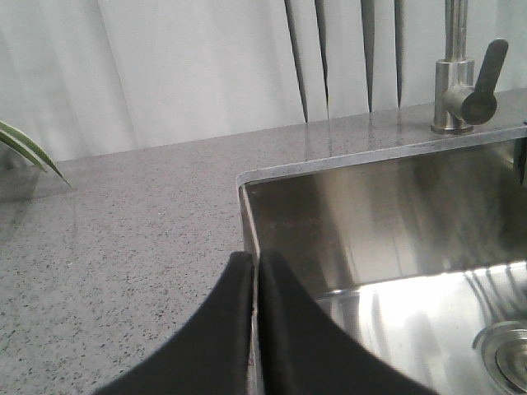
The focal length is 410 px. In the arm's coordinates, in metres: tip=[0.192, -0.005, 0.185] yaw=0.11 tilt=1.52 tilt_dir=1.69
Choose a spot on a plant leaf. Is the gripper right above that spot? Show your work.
Plant leaf: at (43, 154)
Spot straight below the gripper: below the image
Gap right in the image ≈ -0.255 m
Gap up in the image ≈ 0.362 m
Image right, in the arm's axes = (cos(yaw), sin(yaw)) = (cos(0.11), sin(0.11)) = (0.994, 0.110)
Image up, in the arm's axes = (-sin(yaw), cos(yaw)) = (-0.110, 0.994)
Move = gap right · image right + gap up · image up = -0.255 · (0.994, 0.110) + 0.362 · (-0.110, 0.994) = (-0.293, 0.332) m
Target = tip + move = (0.192, -0.005) + (-0.293, 0.332) = (-0.101, 0.327) m
Length of the move = √((-0.293)² + 0.332²) = 0.443 m
Lined up (within 0.02 m)? 0.443 ≥ 0.02, so no
